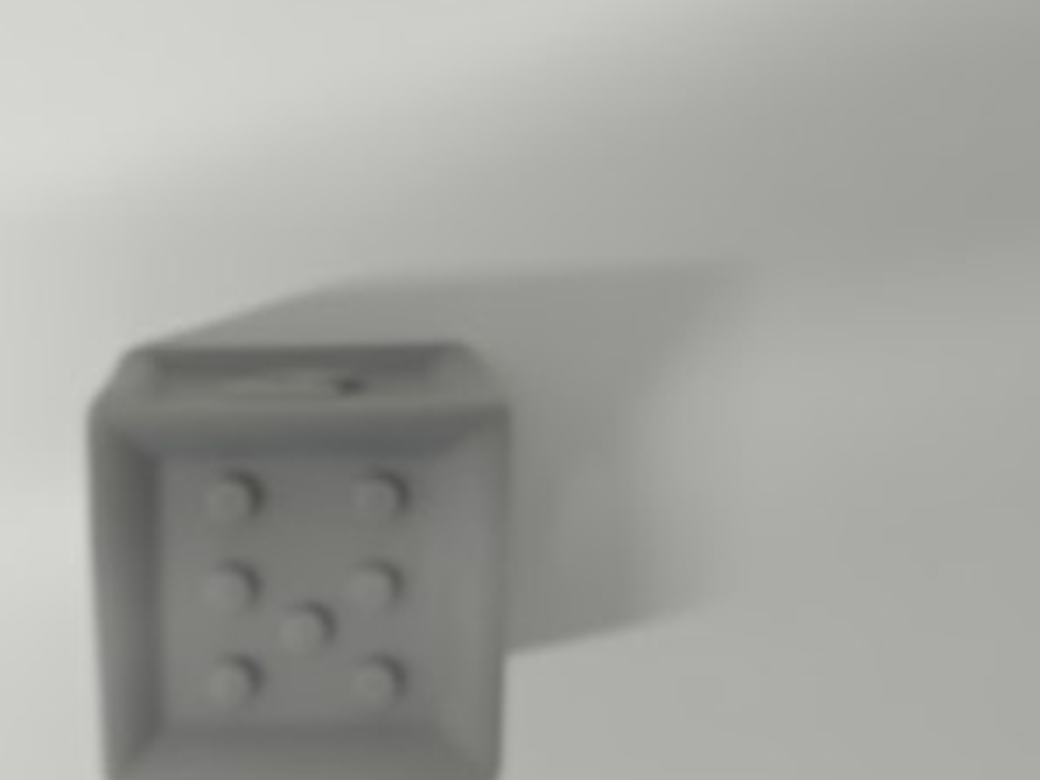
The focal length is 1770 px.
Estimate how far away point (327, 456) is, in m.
0.23
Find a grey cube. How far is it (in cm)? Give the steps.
Position in the image: (302, 498)
Edge pixels: (96, 564), (502, 564)
Apparent size = 502 − 96 = 406 px
Physical size ≈ 5.3 cm
Distance from the camera = focal length × physical size ÷ apparent size = 1770 × 5.3 ÷ 406 = 23.1 cm
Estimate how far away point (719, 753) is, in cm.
29.4
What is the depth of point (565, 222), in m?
0.27
